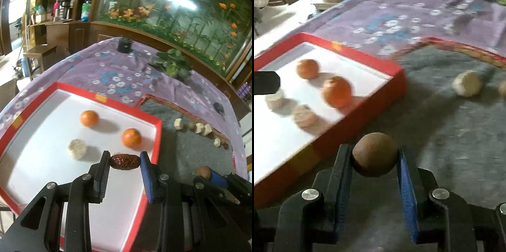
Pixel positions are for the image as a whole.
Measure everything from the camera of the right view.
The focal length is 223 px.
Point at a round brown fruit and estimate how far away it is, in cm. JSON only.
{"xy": [374, 159], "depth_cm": 10.6}
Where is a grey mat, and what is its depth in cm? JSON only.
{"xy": [495, 164], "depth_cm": 16.4}
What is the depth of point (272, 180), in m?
0.168
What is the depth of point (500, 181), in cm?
15.2
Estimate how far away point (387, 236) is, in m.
0.146
